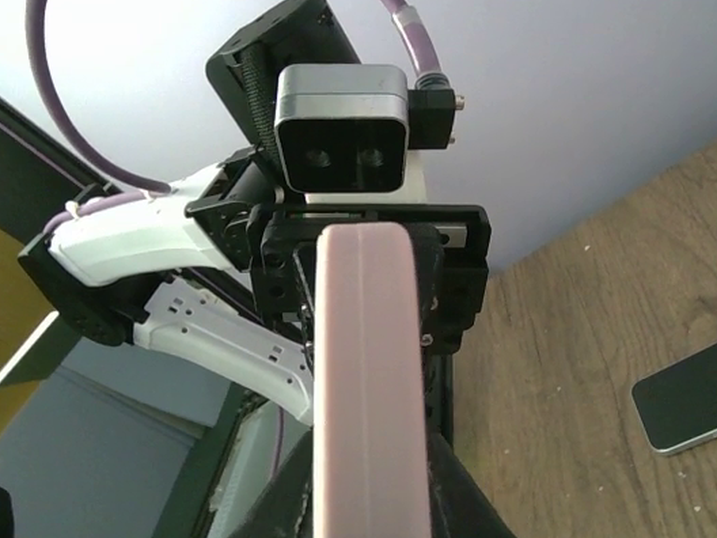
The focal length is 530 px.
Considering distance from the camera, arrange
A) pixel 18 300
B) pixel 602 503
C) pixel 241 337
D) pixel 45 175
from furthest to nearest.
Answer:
pixel 18 300, pixel 45 175, pixel 241 337, pixel 602 503

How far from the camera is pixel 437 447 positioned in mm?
82

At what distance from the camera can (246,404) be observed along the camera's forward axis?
110.5 centimetres

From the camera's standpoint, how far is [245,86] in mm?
259

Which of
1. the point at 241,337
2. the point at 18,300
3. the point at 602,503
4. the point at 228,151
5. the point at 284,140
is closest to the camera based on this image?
the point at 284,140

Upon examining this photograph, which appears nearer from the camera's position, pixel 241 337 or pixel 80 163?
pixel 241 337

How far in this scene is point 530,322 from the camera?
60.7 cm

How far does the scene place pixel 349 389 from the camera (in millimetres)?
61

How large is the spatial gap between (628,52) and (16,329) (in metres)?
3.456

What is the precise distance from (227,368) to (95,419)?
322.7cm

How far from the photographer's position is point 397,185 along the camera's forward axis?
194mm

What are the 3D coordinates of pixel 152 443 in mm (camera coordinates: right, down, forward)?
(-1302, 1105, 3363)

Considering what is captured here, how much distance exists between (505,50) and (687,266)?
0.314 metres

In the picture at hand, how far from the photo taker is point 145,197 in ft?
1.288

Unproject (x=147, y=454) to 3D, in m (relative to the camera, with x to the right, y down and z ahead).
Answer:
(-1.319, 1.158, 3.318)

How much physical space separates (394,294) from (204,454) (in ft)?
11.631

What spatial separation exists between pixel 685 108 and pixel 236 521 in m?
0.844

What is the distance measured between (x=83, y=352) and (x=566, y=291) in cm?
329.8

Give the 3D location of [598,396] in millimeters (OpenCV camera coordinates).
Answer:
(217, 115, 471)

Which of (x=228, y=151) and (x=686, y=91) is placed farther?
(x=228, y=151)

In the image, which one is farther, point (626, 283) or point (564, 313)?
point (564, 313)

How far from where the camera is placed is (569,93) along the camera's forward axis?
63.1 cm

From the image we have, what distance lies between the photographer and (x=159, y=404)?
11.045ft
